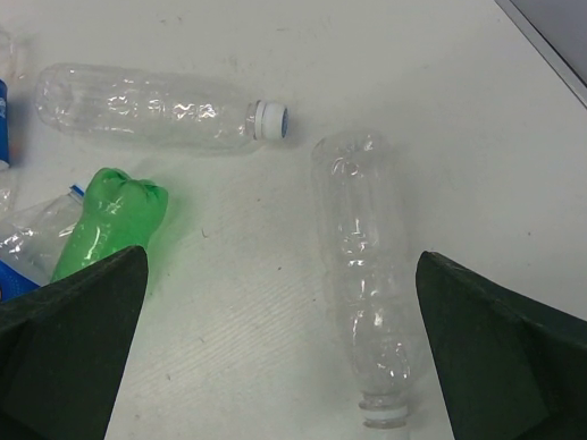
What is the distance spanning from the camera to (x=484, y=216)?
0.35m

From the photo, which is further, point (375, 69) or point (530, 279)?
point (375, 69)

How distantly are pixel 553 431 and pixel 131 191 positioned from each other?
1.014ft

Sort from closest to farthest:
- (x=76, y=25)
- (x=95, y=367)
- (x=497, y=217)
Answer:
(x=95, y=367)
(x=497, y=217)
(x=76, y=25)

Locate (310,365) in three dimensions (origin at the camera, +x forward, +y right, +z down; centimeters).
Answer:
(34.2, 1.3, 11.0)

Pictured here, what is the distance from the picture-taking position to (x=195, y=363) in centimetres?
35.4

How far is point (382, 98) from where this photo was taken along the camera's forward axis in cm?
38.4

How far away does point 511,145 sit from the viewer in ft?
1.18

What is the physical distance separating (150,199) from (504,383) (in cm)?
29.4

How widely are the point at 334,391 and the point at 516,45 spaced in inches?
12.73

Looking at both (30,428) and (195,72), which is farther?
(195,72)

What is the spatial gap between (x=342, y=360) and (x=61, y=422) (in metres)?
0.27

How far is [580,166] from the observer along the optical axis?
1.142ft

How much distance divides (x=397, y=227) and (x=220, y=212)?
0.482 feet

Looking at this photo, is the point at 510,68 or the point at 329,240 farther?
the point at 510,68

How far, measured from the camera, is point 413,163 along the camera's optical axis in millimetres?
366

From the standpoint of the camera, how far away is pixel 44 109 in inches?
14.66

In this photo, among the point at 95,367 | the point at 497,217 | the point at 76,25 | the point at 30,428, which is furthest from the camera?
the point at 76,25

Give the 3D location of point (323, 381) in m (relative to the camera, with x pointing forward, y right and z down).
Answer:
(0.339, 0.022, 0.121)

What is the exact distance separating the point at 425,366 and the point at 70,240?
28.1 centimetres

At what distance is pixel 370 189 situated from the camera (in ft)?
1.04

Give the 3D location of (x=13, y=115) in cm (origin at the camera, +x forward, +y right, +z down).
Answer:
(43.0, -27.6, -10.3)

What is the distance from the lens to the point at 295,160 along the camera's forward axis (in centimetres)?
38.1
